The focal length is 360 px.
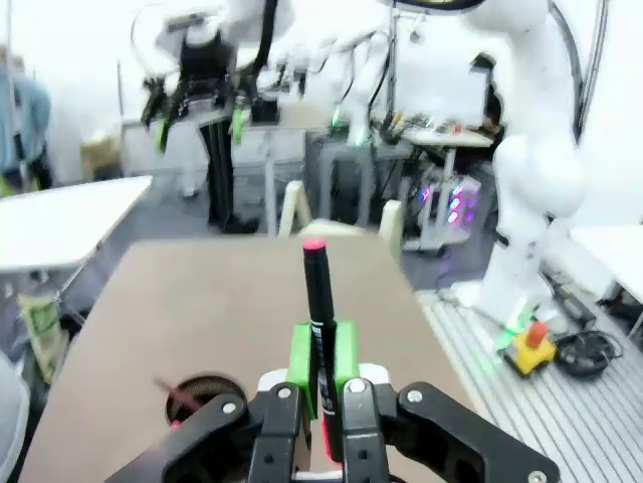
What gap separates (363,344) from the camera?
542mm

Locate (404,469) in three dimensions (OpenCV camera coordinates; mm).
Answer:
(92, 251, 355)

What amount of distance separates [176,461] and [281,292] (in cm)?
57.7

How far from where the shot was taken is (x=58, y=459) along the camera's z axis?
31.2cm

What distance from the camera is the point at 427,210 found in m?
2.742

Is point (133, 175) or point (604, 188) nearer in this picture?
point (604, 188)

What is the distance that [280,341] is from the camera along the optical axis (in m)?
0.544

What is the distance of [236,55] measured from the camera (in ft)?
1.505

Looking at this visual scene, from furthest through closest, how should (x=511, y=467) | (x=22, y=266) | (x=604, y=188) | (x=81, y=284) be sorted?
(x=81, y=284) > (x=604, y=188) > (x=22, y=266) > (x=511, y=467)

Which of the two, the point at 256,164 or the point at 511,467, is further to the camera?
the point at 256,164

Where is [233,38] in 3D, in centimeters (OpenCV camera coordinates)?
(-14.0, -32.5, 49.1)

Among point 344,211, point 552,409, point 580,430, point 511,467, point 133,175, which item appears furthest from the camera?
point 133,175

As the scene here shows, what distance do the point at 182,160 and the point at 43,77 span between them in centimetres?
216.7

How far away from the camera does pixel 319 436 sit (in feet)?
1.306

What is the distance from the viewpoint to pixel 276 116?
225.2cm

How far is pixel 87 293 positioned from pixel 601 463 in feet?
8.764

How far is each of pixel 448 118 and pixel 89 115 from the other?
149.41 inches

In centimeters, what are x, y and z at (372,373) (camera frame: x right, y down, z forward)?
(1.7, 4.3, 12.0)

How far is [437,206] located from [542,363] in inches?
86.93

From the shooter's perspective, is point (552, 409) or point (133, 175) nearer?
point (552, 409)

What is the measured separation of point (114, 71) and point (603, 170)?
4.605 m

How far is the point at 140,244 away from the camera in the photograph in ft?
2.609

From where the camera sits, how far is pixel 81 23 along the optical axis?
288.4 cm
